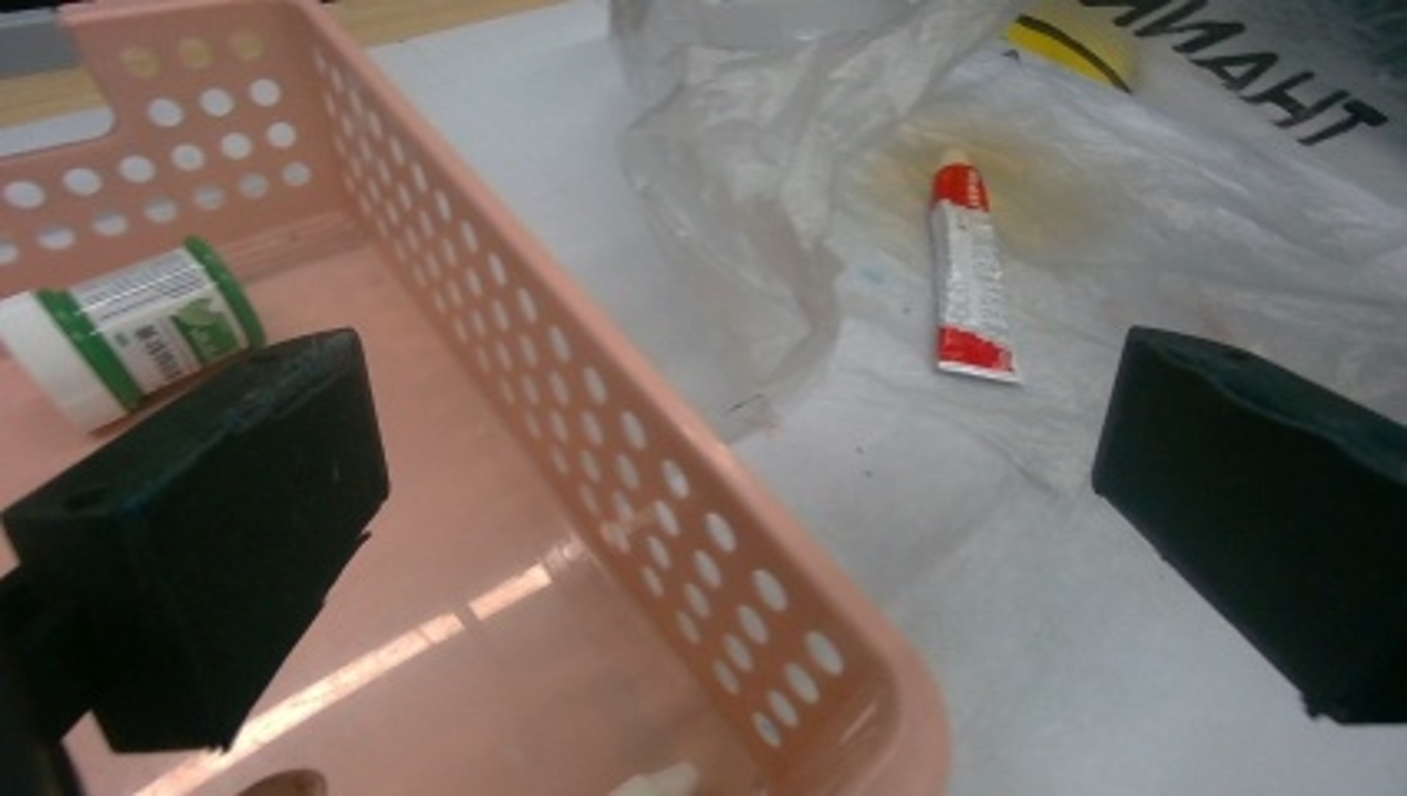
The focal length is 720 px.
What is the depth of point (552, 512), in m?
0.215
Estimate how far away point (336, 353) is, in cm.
7.5
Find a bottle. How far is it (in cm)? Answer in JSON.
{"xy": [134, 326], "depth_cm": 20.2}
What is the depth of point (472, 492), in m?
0.216
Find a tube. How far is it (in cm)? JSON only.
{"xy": [967, 276], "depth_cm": 29.1}
